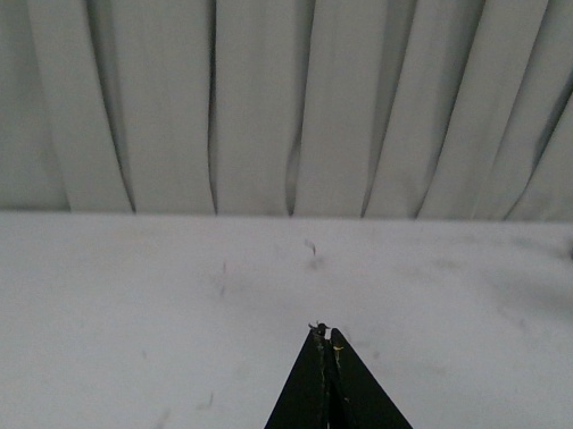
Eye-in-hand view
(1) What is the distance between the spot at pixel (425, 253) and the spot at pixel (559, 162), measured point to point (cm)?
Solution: Around 24.1 centimetres
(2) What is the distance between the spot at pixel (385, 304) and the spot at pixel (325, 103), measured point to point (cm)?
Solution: Around 26.5 centimetres
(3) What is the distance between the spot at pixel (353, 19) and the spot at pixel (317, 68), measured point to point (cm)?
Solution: Around 6.8 centimetres
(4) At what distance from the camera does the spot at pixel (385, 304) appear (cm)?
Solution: Around 53.3 centimetres
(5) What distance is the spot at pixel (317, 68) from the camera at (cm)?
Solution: Around 56.8 centimetres
